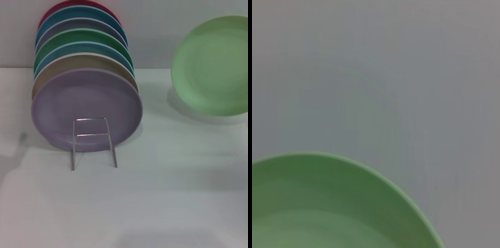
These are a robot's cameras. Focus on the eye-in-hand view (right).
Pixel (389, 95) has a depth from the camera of 36 centimeters.
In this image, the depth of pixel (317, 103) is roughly 38 centimeters.
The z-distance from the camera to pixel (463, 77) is 36 centimeters.
